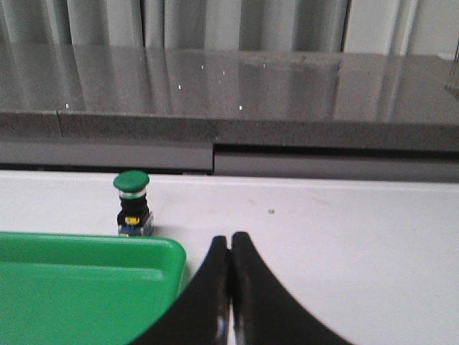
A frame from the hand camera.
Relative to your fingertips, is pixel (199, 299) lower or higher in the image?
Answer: lower
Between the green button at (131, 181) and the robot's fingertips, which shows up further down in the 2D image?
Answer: the robot's fingertips
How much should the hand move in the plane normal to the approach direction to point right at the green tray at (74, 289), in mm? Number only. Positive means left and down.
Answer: [152, 162]
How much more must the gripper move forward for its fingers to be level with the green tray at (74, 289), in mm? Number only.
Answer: 181
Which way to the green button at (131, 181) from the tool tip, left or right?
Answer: left
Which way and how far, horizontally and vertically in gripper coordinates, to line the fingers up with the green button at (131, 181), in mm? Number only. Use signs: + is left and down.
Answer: [108, 80]
